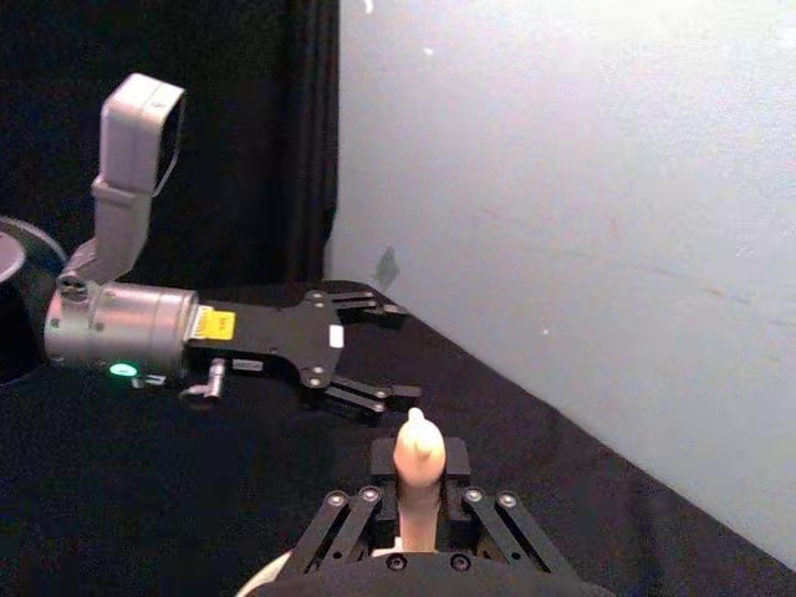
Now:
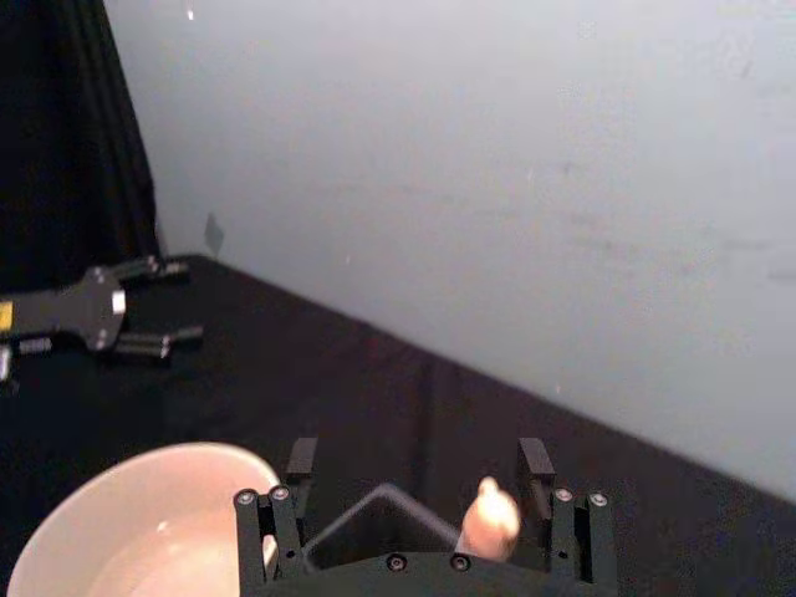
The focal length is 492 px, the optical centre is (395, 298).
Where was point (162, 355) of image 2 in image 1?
[375, 409]
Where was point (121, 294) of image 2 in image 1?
[339, 327]
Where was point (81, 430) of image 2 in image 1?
[248, 457]
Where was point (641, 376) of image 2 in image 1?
out of view
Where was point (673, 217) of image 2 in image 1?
out of view
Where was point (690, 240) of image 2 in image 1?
out of view
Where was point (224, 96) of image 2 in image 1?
[442, 134]
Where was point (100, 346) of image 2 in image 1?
[314, 384]
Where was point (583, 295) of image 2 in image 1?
out of view
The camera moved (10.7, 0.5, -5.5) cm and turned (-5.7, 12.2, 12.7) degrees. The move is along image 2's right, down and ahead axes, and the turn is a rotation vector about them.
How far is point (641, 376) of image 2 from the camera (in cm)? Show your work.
Match in image 1: out of view, so can't triangulate
Depth by eye ≈ 41.0 cm
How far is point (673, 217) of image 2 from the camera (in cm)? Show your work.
Match in image 1: out of view, so can't triangulate
Depth by eye ≈ 35.3 cm
